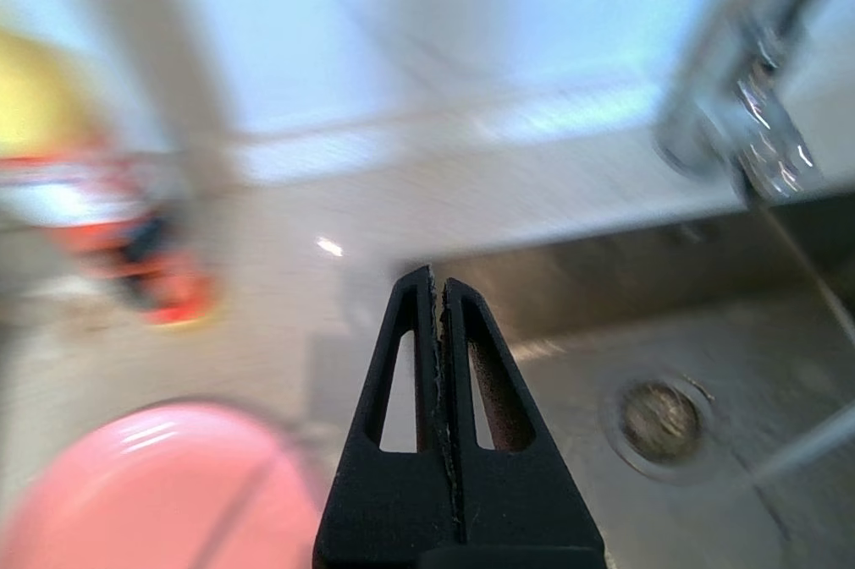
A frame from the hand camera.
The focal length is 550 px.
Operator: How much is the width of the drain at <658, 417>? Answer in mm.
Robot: 82
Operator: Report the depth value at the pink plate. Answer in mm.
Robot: 337
